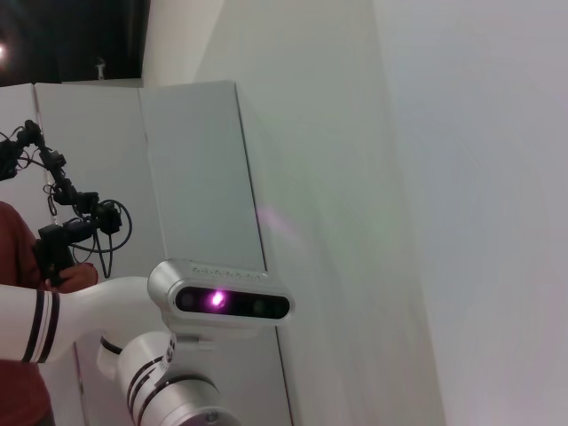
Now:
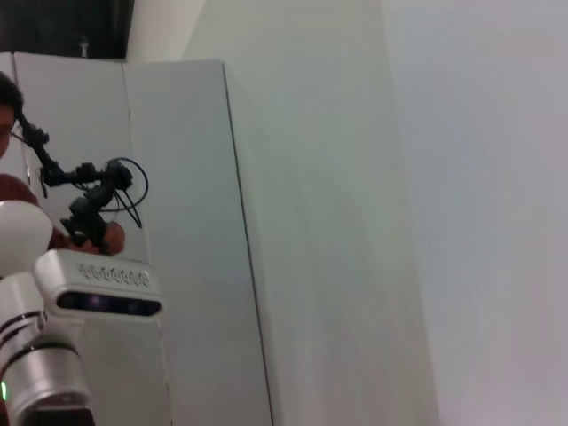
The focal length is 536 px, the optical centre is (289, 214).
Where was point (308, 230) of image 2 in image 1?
[321, 246]
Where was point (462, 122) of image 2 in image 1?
[458, 151]
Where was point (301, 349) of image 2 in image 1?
[318, 362]
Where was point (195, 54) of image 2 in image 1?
[208, 76]
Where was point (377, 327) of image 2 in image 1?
[390, 341]
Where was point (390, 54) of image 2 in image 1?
[390, 86]
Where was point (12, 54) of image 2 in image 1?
[33, 85]
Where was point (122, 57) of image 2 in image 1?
[138, 76]
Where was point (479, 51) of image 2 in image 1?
[470, 87]
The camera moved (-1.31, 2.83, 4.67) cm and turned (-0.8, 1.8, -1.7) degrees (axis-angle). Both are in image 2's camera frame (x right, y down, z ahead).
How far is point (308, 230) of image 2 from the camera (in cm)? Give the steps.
Match in image 1: (321, 246)
Lens distortion: small
Without the rotation = (321, 246) rotated by (0.8, -1.8, 1.7) degrees = (303, 239)
Disparity in y = 239 − 230 = 9 px, too small to triangulate
Depth by eye ≈ 154.1 cm
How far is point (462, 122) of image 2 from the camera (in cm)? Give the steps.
Match in image 1: (458, 151)
Lens distortion: small
Without the rotation = (458, 151) rotated by (0.8, -1.8, 1.7) degrees = (442, 149)
Disparity in y = 149 − 122 = 27 px
Pixels from centre = 149 − 214 = -65 px
Depth = (focal length × move down − pixels from centre × move ahead) / disparity = (536 × 2.83 − (-65) × 4.67) / 27 = (1516.88 − (-303.55)) / 27 = 1820.43 / 27 = 67.4 cm
